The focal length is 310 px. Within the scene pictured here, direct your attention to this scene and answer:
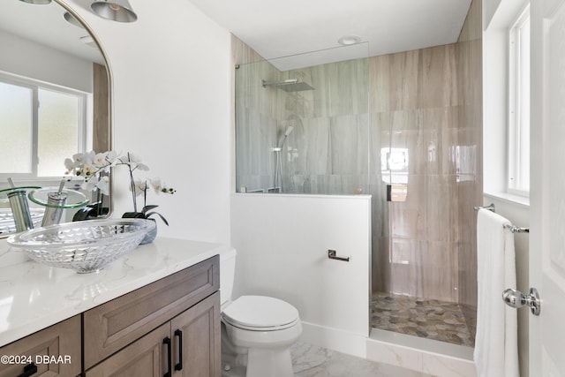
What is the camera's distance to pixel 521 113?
1.59 m

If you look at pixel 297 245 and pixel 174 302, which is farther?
pixel 297 245

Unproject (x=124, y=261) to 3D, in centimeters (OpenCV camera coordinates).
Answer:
(-57, 27, 111)

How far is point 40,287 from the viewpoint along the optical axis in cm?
88

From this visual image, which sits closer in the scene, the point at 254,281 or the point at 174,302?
the point at 174,302

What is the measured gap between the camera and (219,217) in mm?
2346

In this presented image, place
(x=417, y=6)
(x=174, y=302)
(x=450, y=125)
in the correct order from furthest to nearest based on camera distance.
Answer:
(x=450, y=125), (x=417, y=6), (x=174, y=302)

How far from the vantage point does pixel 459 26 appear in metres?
2.37

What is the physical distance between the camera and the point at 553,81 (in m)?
0.60

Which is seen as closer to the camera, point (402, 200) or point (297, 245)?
point (297, 245)

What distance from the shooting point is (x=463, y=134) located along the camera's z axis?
243 centimetres

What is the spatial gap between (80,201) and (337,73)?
187cm

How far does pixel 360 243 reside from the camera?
2.10m

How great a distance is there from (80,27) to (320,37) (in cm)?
179

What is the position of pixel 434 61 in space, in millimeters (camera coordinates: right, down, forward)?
(1391, -1161, 2797)

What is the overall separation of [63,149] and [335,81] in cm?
180

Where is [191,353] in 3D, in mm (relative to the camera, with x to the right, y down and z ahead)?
(-339, 612, 1135)

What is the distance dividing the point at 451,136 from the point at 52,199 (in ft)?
9.57

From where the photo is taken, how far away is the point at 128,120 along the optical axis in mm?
1586

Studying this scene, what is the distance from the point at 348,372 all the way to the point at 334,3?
2402 mm

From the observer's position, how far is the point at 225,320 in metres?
1.72

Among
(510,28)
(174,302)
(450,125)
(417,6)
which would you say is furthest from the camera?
(450,125)

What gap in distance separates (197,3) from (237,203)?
1.43 metres
